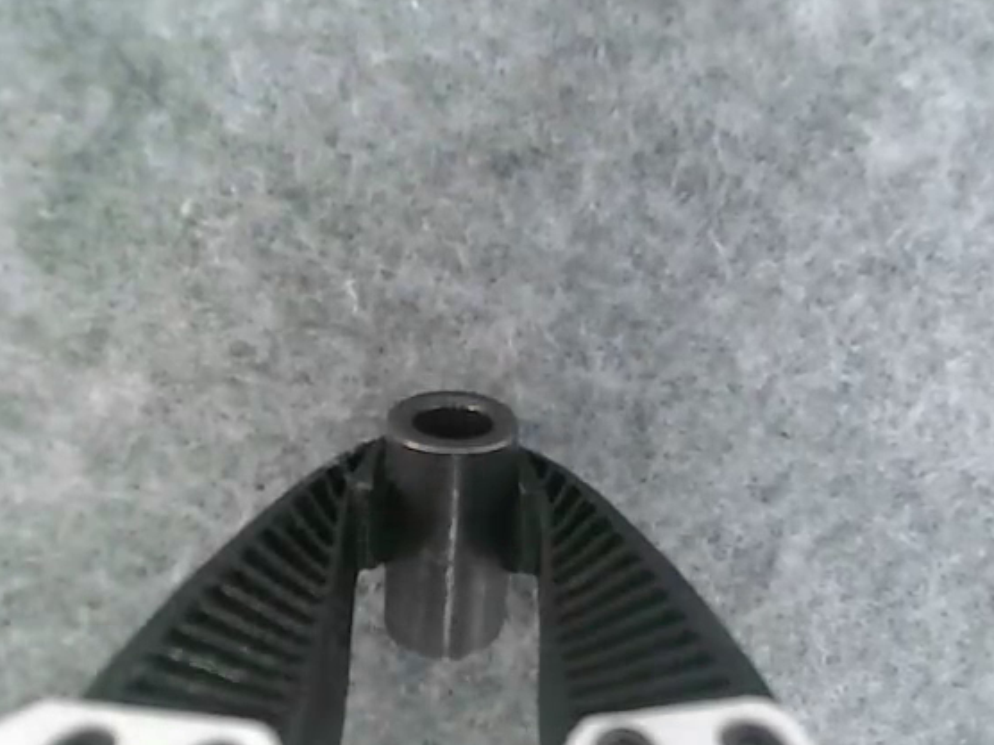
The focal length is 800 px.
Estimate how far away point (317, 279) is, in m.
0.127
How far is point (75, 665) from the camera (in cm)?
12.7
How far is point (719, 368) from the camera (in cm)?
13.3
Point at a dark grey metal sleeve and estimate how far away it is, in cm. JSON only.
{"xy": [453, 442], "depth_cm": 11.0}
